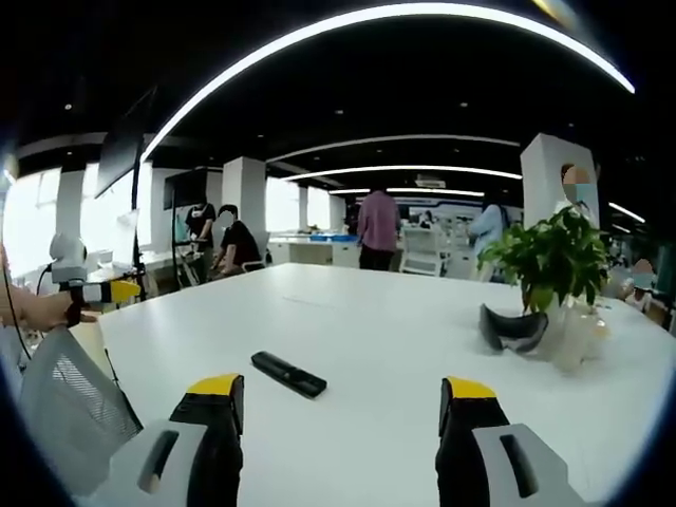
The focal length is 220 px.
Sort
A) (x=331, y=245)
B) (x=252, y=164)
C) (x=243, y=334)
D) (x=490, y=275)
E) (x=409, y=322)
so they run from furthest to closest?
(x=252, y=164), (x=331, y=245), (x=490, y=275), (x=409, y=322), (x=243, y=334)

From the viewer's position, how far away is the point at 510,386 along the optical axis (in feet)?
0.846

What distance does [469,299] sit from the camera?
71.3 centimetres

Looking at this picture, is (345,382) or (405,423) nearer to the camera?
(405,423)

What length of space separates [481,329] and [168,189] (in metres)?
2.211

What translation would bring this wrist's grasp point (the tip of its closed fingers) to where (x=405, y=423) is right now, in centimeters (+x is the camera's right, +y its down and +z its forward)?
(7.4, 14.4, 10.5)

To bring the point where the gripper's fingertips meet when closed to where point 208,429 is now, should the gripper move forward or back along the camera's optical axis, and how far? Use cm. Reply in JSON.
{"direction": "back", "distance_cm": 7.1}

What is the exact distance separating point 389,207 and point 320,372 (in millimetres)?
2059

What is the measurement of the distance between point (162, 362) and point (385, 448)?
0.415 meters

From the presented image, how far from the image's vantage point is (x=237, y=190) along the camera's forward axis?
3.283 meters

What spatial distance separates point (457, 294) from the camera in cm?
77.7

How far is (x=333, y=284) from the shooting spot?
2.961ft

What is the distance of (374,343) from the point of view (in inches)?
17.74

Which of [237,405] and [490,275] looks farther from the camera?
[490,275]

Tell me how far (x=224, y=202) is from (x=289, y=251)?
64.61 inches

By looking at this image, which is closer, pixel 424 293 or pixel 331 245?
pixel 424 293

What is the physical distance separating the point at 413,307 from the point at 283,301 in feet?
1.341

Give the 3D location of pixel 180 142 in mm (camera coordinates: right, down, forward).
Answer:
(-2371, -1913, 2270)

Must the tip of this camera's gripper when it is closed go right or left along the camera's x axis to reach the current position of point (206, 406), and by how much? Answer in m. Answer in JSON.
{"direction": "left", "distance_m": 0.068}

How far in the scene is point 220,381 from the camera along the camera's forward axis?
90 mm

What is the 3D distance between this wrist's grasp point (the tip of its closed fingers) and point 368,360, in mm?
286

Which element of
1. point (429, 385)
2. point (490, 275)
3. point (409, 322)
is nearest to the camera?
point (429, 385)

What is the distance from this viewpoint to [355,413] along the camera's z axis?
0.847ft

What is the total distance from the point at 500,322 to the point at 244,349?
55.2 centimetres

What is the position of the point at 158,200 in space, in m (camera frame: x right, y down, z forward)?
(-3.048, -1.189, 2.714)

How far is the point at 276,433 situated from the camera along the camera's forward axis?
214 millimetres

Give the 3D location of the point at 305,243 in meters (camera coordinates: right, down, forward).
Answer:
(-0.483, -0.387, 3.166)
